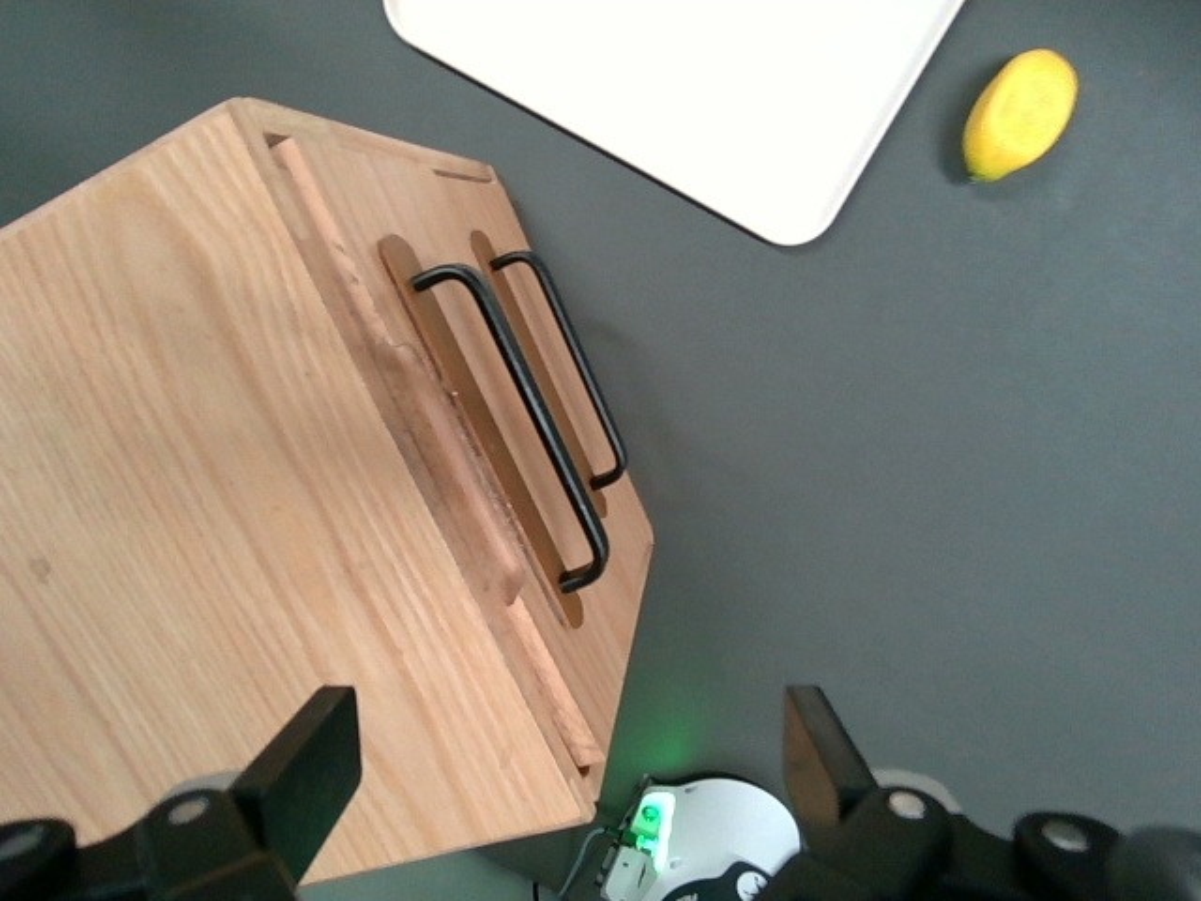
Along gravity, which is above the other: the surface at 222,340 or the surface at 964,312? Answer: the surface at 222,340
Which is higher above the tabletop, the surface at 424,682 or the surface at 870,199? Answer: the surface at 424,682
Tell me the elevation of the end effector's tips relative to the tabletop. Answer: 0.466 m
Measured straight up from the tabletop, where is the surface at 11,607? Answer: 0.339 m
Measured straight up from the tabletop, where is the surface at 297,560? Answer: 0.339 m
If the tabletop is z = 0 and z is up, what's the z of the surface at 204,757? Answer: 0.340 m
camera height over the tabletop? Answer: 0.593 m
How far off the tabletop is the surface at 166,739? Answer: 0.340 m
